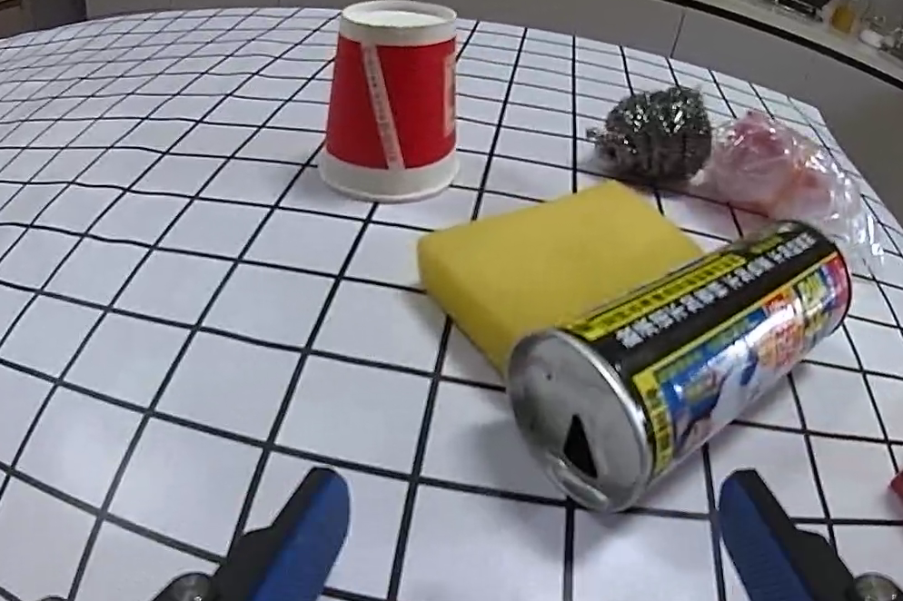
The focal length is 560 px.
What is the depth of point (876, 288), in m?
0.269
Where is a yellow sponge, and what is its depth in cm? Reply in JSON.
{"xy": [510, 276], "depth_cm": 18.3}
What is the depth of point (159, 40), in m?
0.378
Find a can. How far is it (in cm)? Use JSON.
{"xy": [616, 395], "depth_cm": 12.3}
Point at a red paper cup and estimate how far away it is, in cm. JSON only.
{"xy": [394, 108], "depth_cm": 21.6}
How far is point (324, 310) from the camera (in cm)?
19.0
